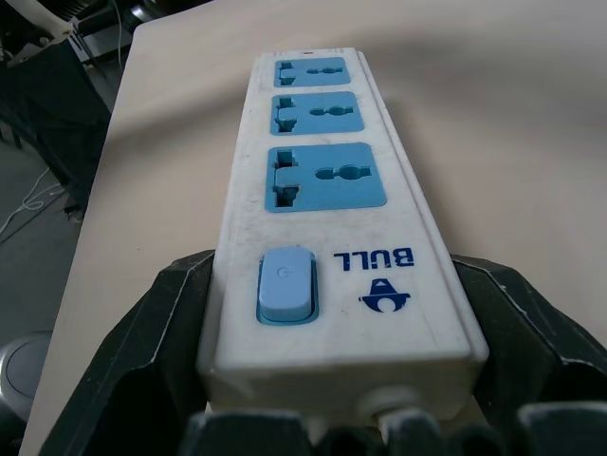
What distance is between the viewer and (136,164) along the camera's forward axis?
0.232m

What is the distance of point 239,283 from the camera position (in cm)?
8.0

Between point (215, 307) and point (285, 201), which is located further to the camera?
point (285, 201)

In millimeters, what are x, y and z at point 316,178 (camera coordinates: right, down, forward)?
(5, -14, 108)

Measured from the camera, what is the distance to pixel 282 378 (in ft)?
0.220

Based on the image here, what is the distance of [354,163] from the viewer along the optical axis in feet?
0.367

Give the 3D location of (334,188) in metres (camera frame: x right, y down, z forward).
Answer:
(0.010, -0.011, 0.104)

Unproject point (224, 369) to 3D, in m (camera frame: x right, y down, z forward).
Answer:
(-0.013, 0.025, 0.066)

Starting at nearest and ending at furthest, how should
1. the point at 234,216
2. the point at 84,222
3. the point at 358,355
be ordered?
the point at 358,355 → the point at 234,216 → the point at 84,222

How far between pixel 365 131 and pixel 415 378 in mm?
84

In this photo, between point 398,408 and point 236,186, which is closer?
point 398,408

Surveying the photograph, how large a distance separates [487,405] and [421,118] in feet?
0.518

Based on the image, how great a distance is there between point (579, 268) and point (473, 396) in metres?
0.072

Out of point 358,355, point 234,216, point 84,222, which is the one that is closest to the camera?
point 358,355

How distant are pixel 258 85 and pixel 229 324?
0.119 meters

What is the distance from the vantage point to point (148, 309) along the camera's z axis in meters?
0.066

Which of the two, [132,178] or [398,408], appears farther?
[132,178]

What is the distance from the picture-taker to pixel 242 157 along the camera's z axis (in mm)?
120

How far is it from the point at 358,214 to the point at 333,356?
0.039m

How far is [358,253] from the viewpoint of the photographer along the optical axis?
8.4 cm

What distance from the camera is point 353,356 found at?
6.6 centimetres

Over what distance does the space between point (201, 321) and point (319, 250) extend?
0.097 feet

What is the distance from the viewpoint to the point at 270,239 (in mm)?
89
